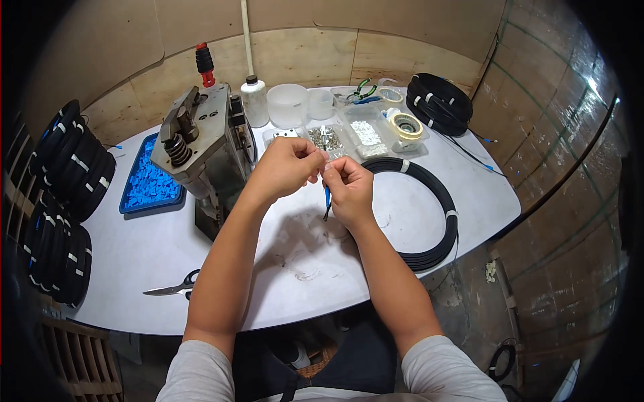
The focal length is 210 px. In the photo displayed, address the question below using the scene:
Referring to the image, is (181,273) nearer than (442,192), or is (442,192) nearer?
(181,273)

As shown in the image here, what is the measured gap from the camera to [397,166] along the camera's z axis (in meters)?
0.518

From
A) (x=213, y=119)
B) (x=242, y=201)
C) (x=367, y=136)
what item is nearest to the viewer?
(x=242, y=201)

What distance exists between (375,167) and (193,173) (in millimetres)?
415

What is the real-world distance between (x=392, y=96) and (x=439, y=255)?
1.960ft

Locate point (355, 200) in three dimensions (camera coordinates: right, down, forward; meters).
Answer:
(0.052, -0.004, 0.300)

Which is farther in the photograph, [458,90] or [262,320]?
[458,90]

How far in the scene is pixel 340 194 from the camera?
29.1cm

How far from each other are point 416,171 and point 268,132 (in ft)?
1.363

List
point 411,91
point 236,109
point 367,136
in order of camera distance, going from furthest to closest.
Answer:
point 411,91
point 367,136
point 236,109

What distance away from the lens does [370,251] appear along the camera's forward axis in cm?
32.2

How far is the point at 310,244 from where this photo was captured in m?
0.415

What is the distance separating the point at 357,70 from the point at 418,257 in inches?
34.47

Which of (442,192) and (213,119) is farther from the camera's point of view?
(442,192)

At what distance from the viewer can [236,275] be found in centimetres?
25.6

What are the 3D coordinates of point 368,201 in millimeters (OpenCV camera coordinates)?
(75, -3, 317)

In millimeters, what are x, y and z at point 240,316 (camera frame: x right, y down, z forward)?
(-130, 186, 283)

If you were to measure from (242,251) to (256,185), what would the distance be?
0.091 m

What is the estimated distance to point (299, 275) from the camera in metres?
0.377

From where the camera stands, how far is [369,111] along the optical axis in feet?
1.931

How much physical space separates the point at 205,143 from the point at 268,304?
293mm

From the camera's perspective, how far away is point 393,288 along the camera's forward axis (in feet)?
0.992

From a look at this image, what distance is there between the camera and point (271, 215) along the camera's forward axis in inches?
17.57
